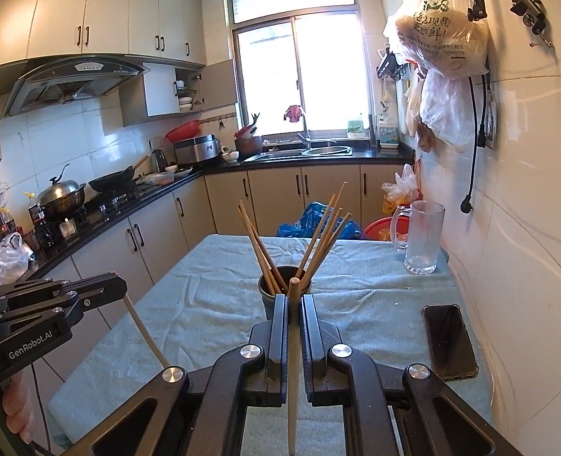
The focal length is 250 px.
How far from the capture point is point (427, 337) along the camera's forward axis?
1.112 feet

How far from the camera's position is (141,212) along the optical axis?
1.20 m

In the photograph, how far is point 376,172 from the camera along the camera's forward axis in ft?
4.64

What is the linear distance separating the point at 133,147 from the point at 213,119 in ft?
2.58

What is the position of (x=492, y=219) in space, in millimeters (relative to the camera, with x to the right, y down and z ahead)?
(525, -28, 456)

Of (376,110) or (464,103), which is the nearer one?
(464,103)

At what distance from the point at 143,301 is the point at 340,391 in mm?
587

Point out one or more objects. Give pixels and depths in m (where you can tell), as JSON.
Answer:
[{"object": "glass mug", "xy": [422, 238]}, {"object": "dark cup", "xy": [268, 304]}, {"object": "black phone", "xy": [449, 340], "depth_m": 0.312}]

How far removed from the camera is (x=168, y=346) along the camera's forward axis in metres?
0.39

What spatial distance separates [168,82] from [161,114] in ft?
0.96

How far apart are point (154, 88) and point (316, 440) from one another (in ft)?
6.59

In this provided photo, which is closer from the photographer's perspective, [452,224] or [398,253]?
[398,253]

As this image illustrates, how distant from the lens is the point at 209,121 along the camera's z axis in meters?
2.12

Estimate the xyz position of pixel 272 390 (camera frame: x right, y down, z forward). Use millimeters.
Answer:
(-3, 48, 62)

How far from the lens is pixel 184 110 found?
192.1 centimetres

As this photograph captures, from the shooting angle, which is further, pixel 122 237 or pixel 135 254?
pixel 135 254

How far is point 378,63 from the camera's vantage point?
154.0 centimetres

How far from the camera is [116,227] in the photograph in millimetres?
1035
